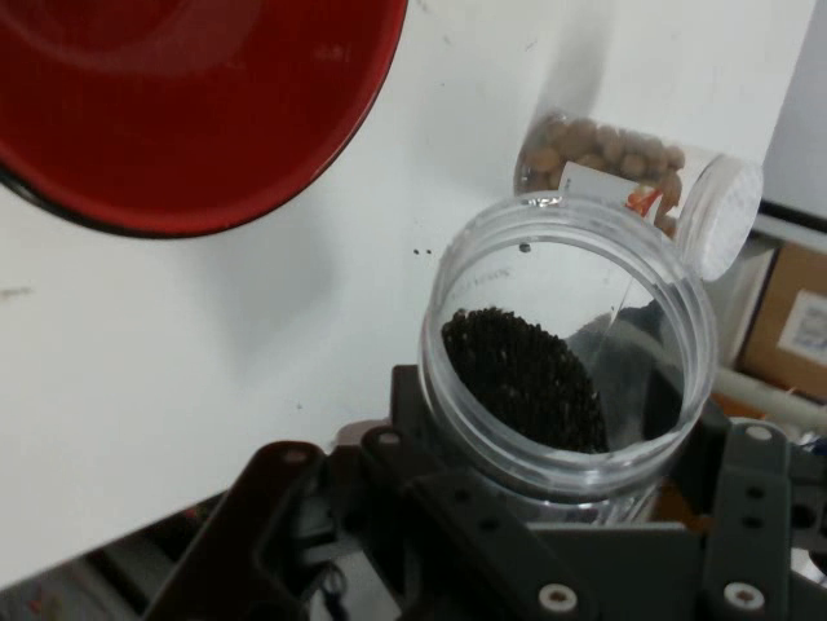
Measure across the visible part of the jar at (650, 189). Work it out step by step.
Actual span ~ 13.1 cm
Edges: (526, 140), (750, 229)
Span in pixels = sqrt((750 - 526)**2 + (229 - 140)**2) = 241 px
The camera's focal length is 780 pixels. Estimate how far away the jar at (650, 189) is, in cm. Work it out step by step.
Distance from the camera = focal length * actual span / span in pixels = 780 * 13.1 / 241 = 42.4 cm
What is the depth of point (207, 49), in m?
0.259
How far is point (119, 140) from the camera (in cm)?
22.8
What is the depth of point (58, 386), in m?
0.282
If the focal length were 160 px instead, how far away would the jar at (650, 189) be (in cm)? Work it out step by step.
Distance from the camera = focal length * actual span / span in pixels = 160 * 13.1 / 241 = 8.7 cm
